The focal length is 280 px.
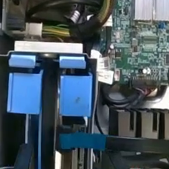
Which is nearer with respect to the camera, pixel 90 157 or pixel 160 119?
pixel 90 157

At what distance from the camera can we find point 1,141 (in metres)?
0.224

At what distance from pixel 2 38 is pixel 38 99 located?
0.170ft

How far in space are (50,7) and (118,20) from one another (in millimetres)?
112

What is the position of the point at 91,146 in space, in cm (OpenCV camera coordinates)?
(0.4, 4.1, 19.1)

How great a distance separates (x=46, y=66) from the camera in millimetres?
201

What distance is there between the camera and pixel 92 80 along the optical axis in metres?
0.187

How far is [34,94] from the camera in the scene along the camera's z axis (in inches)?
7.08

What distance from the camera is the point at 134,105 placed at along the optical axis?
322mm

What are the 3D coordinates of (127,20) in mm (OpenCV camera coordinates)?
(48, -75, 324)

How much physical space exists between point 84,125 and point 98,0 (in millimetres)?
119

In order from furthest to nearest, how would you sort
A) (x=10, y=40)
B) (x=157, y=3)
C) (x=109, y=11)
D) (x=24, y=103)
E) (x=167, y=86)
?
(x=167, y=86) → (x=157, y=3) → (x=109, y=11) → (x=10, y=40) → (x=24, y=103)

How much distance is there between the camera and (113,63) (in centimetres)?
32.6

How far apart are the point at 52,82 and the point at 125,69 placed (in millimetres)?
136

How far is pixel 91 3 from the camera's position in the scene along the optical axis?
24.2 centimetres

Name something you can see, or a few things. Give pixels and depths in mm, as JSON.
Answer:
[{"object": "blue drive cage", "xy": [77, 95], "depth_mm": 184}]

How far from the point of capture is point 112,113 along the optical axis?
0.884 feet

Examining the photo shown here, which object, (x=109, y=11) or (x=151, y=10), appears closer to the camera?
(x=109, y=11)
